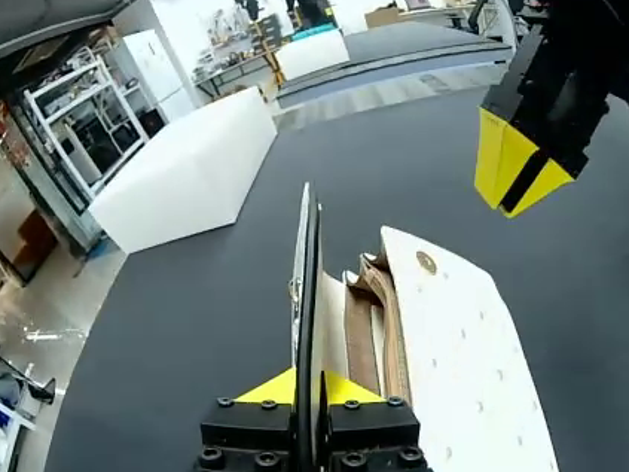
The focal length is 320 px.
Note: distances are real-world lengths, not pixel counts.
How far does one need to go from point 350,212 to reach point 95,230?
11.187 ft

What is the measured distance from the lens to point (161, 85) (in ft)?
13.36

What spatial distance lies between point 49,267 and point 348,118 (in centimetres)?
447.7

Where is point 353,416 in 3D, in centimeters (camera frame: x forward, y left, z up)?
(7.6, -1.1, -4.9)

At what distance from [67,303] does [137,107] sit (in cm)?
285.8

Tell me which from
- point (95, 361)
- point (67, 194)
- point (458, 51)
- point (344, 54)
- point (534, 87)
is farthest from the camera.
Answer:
point (67, 194)

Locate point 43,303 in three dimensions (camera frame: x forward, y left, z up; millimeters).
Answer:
(2647, 3217, -714)

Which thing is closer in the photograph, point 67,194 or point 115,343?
point 115,343

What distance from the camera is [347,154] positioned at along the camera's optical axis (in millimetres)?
589

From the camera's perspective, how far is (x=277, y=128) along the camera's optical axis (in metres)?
0.86

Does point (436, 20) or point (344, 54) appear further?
point (436, 20)

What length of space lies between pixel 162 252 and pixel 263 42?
5.17 m

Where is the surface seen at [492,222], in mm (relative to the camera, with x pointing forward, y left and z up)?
(338, -216, 20)

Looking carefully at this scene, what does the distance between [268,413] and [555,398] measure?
0.803ft

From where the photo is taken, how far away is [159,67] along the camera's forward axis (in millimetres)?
4054

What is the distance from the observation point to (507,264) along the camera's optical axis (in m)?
0.29

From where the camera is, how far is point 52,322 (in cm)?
224.1

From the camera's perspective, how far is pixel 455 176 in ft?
1.40

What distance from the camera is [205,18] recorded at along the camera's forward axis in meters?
4.32

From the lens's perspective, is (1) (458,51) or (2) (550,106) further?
(1) (458,51)

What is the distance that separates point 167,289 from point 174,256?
84mm

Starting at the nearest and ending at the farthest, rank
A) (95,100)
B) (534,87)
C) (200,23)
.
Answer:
(534,87) → (95,100) → (200,23)

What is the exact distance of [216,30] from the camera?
14.715ft
